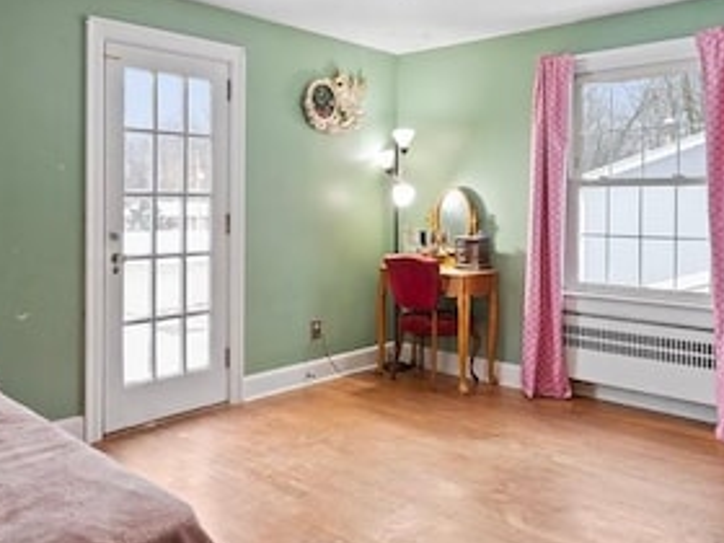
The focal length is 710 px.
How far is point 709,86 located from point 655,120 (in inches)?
16.5

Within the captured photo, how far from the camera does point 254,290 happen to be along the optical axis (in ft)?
14.7

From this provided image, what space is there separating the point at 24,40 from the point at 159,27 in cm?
76

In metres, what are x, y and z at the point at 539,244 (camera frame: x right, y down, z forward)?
(1.12, -0.20, 4.57)

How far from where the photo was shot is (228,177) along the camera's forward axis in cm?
424

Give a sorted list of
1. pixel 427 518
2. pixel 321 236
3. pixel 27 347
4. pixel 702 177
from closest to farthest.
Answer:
pixel 427 518
pixel 27 347
pixel 702 177
pixel 321 236

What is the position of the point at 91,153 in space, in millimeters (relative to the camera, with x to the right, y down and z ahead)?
(-1403, -621, 3558)

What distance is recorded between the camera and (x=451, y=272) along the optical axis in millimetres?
4723

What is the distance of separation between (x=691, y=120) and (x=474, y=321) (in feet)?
6.33

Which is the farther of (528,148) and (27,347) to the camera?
(528,148)

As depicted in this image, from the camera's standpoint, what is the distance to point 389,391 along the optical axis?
15.6ft

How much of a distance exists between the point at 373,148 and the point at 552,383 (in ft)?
6.79

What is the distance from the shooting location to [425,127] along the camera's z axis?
207 inches

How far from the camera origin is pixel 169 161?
12.9ft

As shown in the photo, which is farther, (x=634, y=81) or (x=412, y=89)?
(x=412, y=89)

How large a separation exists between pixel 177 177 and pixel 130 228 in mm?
407

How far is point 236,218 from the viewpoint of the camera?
4.29 meters

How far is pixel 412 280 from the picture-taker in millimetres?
4733

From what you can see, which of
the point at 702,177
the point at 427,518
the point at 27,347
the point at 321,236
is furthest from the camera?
the point at 321,236

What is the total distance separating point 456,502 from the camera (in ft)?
10.0

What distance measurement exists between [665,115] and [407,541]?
292 centimetres

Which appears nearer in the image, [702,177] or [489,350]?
[702,177]

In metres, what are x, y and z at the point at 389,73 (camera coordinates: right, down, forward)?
(0.20, -1.55, 5.34)
